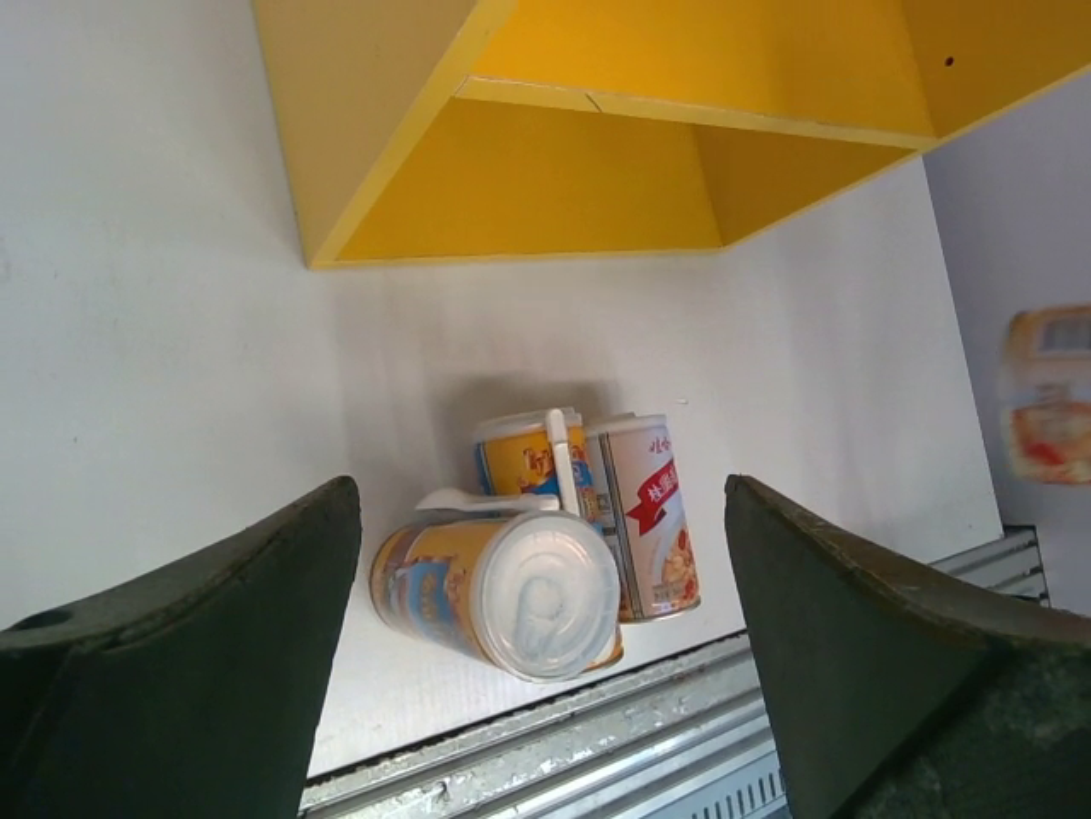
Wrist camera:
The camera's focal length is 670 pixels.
Which would the camera see as farther away: the white-red can at x=631, y=453 or the gold-lidded tin at x=517, y=592? Reply in plain English.
Answer: The white-red can lies farther out.
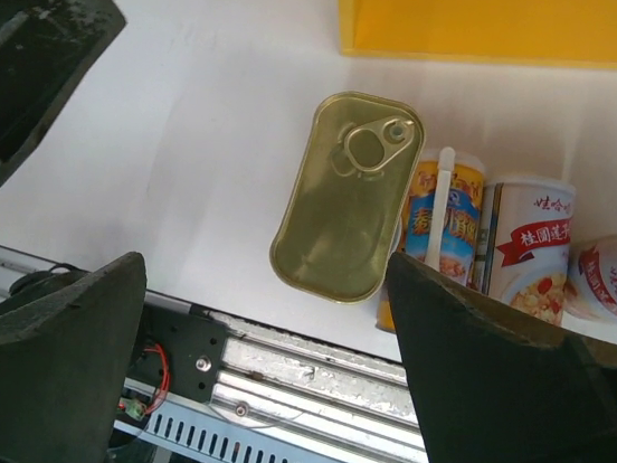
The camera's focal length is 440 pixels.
Which would the camera see as farther away: the gold-lidded tin at x=330, y=251 or the white-red can at x=524, y=233? Reply in plain English.
Answer: The white-red can lies farther out.
